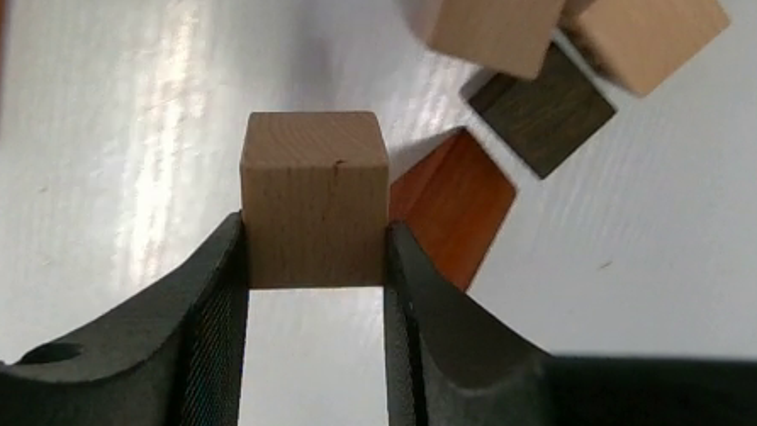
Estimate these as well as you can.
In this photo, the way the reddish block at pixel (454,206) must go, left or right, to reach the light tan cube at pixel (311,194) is left.
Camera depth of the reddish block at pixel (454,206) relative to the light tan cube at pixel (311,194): farther.
